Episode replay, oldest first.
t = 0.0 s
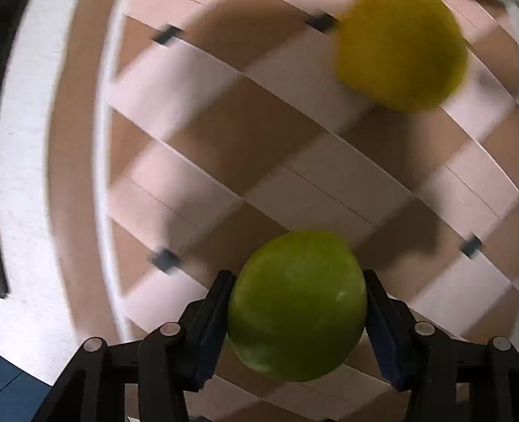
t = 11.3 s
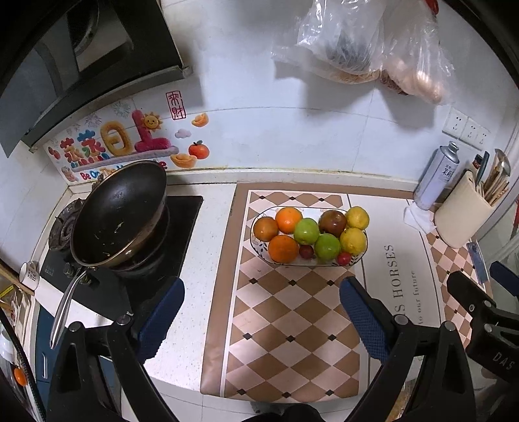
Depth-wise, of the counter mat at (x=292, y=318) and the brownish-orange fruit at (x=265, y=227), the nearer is the counter mat.
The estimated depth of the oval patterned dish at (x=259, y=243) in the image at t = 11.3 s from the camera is 44.5 cm.
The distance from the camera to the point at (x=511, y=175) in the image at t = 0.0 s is 10.9 cm.
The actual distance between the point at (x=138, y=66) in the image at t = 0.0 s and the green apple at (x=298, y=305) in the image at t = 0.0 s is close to 13.5 cm.
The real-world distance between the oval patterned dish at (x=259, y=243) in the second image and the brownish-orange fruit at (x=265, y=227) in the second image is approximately 4.7 cm.
